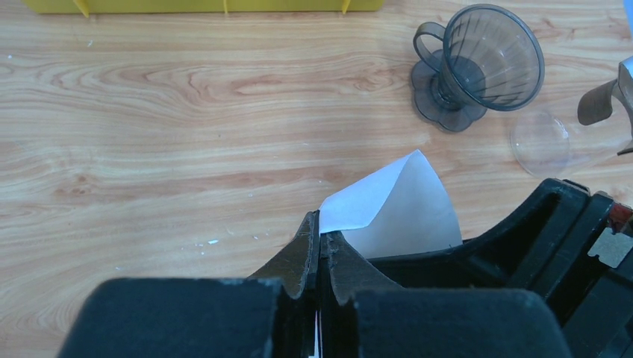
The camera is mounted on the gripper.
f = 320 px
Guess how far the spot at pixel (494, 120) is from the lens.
15 in
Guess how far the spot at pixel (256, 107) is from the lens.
13 in
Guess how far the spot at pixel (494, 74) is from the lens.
13 in
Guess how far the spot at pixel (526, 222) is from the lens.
4 in
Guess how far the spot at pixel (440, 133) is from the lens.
14 in
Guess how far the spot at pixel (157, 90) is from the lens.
12 in
